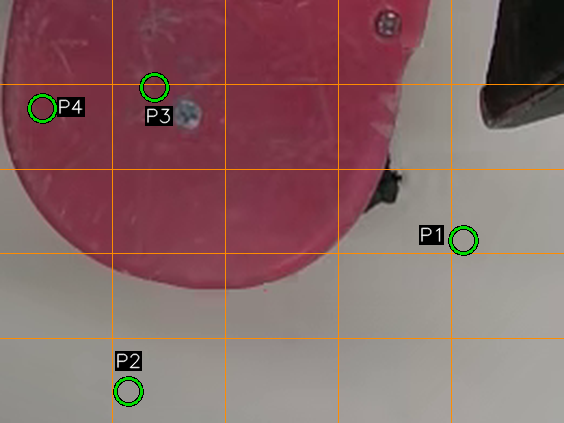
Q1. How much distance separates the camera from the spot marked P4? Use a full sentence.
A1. The distance from the camera to the spot marked P4 is 123 mm.

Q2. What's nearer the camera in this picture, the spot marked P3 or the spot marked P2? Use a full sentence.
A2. Between the spot marked P3 and the spot marked P2, the one that comes first in depth is the spot marked P3.

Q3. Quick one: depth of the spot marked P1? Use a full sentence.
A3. The z-distance from the camera to the spot marked P1 is 144 mm.

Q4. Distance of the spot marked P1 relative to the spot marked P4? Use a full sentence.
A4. Between the spot marked P4 and the spot marked P1, the distance is 71 mm.

